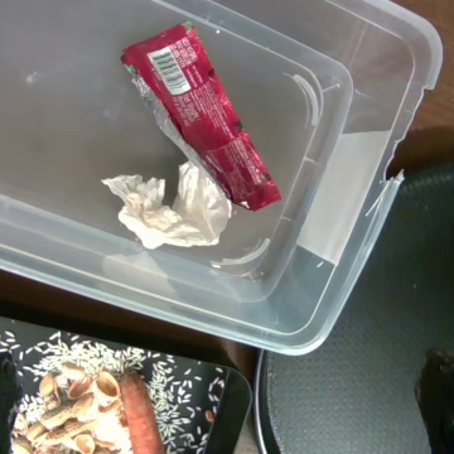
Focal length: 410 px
For the glossy red wrapper @ (x=197, y=114), the width is 2 inches.
Judging from the image, the glossy red wrapper @ (x=197, y=114) is about 5 inches long.
The glossy red wrapper @ (x=197, y=114) and the crumpled tissue @ (x=168, y=212) sit about 3 inches from each other.
